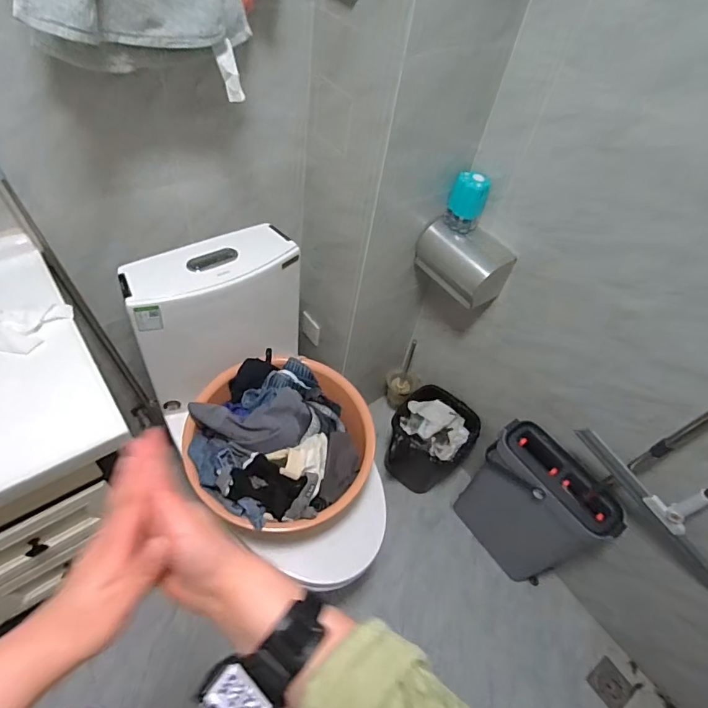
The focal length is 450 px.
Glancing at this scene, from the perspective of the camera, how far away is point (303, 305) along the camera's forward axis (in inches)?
56.78

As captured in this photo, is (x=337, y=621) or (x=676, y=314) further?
(x=676, y=314)

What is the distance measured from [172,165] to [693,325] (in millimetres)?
1054

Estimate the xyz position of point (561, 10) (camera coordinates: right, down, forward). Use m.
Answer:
(0.364, -0.603, 0.797)

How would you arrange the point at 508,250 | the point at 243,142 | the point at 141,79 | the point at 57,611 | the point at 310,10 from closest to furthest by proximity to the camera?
1. the point at 57,611
2. the point at 141,79
3. the point at 310,10
4. the point at 243,142
5. the point at 508,250

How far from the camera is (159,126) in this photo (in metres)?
0.874

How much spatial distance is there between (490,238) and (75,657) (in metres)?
1.073

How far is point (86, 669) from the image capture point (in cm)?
112.0

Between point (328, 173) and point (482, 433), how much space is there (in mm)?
908

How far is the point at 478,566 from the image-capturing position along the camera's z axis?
1.427 metres

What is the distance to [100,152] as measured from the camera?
2.759ft

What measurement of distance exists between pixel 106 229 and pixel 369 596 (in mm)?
1178

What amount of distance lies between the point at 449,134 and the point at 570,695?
1.506 metres

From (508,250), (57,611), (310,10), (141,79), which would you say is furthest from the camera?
(508,250)

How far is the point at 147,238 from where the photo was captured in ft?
3.299

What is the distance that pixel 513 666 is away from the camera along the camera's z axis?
1255mm

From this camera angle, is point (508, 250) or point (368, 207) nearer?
point (368, 207)

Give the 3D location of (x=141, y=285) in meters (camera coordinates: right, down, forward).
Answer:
(-0.418, -0.134, 0.892)

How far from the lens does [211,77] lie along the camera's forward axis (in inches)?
34.05

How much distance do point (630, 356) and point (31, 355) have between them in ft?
3.694

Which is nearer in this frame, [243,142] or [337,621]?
[337,621]

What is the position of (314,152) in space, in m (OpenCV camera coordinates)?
(-0.096, -0.482, 1.088)

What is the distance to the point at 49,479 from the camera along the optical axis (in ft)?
2.033
